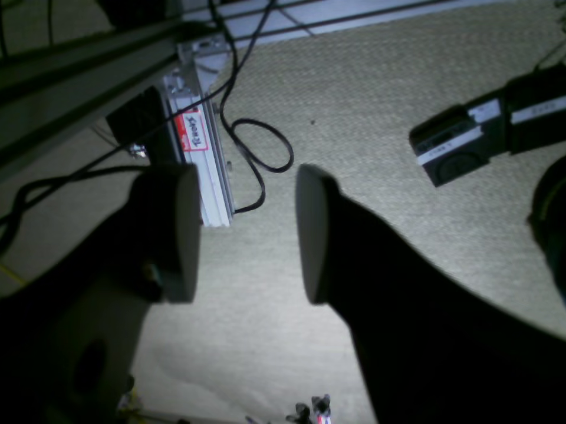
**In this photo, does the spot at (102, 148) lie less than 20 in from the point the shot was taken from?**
no

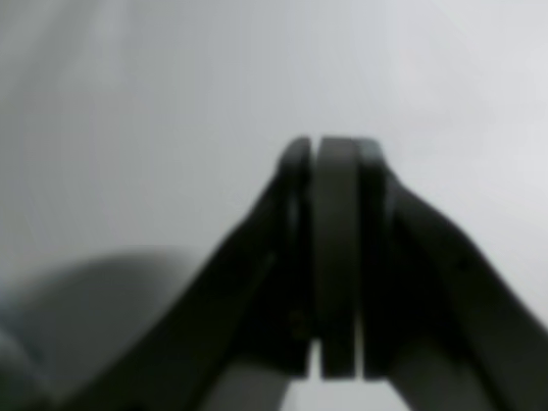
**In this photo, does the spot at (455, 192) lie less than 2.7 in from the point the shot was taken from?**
no

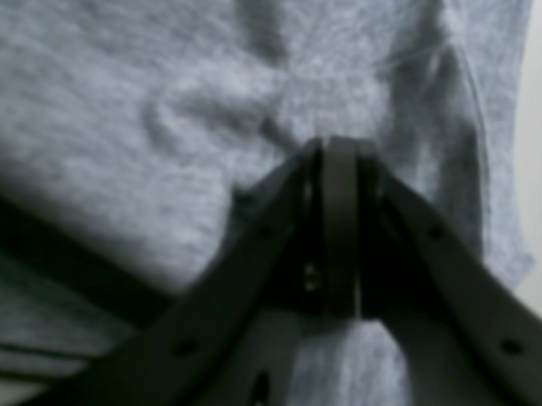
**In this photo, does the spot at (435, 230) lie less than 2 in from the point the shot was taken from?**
no

